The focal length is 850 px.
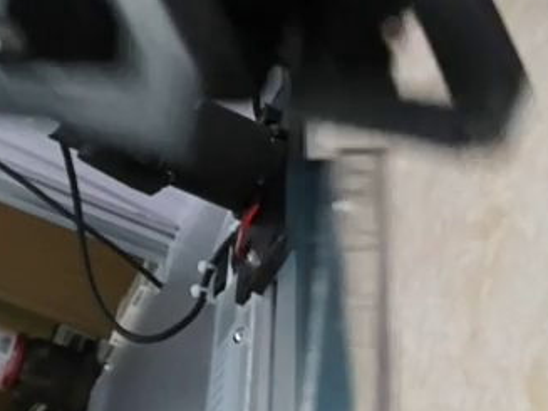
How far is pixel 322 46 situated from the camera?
184mm

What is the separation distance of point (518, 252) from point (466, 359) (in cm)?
3.9

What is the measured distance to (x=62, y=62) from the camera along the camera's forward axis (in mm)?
157

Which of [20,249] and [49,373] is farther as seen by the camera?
[20,249]

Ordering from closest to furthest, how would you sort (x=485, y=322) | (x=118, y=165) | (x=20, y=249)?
(x=485, y=322)
(x=118, y=165)
(x=20, y=249)

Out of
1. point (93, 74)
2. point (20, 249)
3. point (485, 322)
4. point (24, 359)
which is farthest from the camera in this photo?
point (20, 249)

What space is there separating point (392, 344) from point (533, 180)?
89 millimetres

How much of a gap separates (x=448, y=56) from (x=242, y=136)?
1.411ft

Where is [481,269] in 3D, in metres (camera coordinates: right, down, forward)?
(0.070, 0.021, 0.284)

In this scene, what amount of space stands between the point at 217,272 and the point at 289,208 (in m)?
0.143

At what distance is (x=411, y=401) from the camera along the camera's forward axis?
0.957 feet

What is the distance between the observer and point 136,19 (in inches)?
4.39

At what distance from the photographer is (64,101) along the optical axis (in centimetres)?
13.2

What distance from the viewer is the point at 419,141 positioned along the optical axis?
0.150 meters

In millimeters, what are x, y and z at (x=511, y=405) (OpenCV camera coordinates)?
(68, 57, 235)

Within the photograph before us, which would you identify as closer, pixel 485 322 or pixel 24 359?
pixel 485 322

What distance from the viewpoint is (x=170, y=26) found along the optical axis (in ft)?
0.342

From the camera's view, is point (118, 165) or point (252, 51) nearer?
point (252, 51)

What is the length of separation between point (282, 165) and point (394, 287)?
0.757 ft

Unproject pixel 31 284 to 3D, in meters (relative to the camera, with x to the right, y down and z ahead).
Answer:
(-0.509, 0.163, 1.756)

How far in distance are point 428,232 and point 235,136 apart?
0.252 meters

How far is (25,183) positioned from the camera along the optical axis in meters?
0.808

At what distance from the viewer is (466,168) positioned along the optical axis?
326 millimetres
